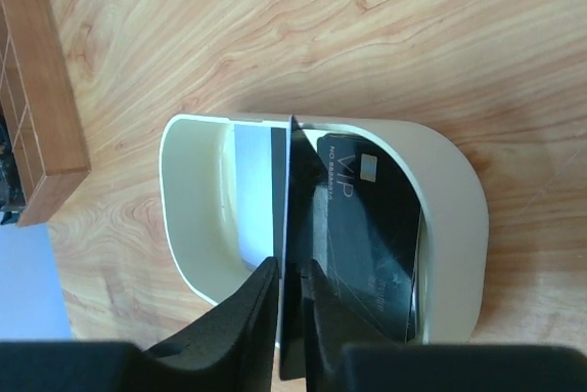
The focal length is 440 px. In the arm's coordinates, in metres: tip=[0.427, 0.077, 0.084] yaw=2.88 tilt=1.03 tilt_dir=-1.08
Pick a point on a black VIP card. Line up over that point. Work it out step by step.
Black VIP card: at (371, 239)
Spot straight below the gripper: (388, 242)
Gap right in the image ≈ -0.009 m
Gap up in the image ≈ 0.000 m
Image right, in the arm's axes = (cos(yaw), sin(yaw)) = (cos(2.88), sin(2.88)) = (-0.966, 0.259)
Image up, in the arm's axes = (-sin(yaw), cos(yaw)) = (-0.259, -0.966)
Move = gap right * image right + gap up * image up = -0.009 * (-0.966, 0.259) + 0.000 * (-0.259, -0.966) = (0.009, -0.002) m
New position = tip + move = (0.427, 0.077) + (0.009, -0.002) = (0.436, 0.075) m
Distance to move = sqrt(0.009^2 + (-0.002)^2) = 0.009 m
Already lined up (within 0.02 m)? 0.009 < 0.02, so yes
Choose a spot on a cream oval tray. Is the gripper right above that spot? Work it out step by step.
Cream oval tray: at (452, 187)
Spot straight below the gripper: (388, 242)
Gap right in the image ≈ 0.037 m
Gap up in the image ≈ 0.029 m
Image right, in the arm's axes = (cos(yaw), sin(yaw)) = (cos(2.88), sin(2.88)) = (-0.966, 0.259)
Image up, in the arm's axes = (-sin(yaw), cos(yaw)) = (-0.259, -0.966)
Move = gap right * image right + gap up * image up = 0.037 * (-0.966, 0.259) + 0.029 * (-0.259, -0.966) = (-0.043, -0.018) m
New position = tip + move = (0.427, 0.077) + (-0.043, -0.018) = (0.384, 0.059) m
Distance to move = sqrt((-0.043)^2 + (-0.018)^2) = 0.047 m
Lined up (within 0.02 m)? 0.047 >= 0.02, so no
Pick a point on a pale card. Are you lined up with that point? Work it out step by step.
Pale card: at (251, 187)
Spot straight below the gripper: (388, 242)
Gap right in the image ≈ -0.103 m
Gap up in the image ≈ 0.012 m
Image right, in the arm's axes = (cos(yaw), sin(yaw)) = (cos(2.88), sin(2.88)) = (-0.966, 0.259)
Image up, in the arm's axes = (-sin(yaw), cos(yaw)) = (-0.259, -0.966)
Move = gap right * image right + gap up * image up = -0.103 * (-0.966, 0.259) + 0.012 * (-0.259, -0.966) = (0.096, -0.038) m
New position = tip + move = (0.427, 0.077) + (0.096, -0.038) = (0.523, 0.039) m
Distance to move = sqrt(0.096^2 + (-0.038)^2) = 0.103 m
Lined up (within 0.02 m)? 0.103 >= 0.02, so no
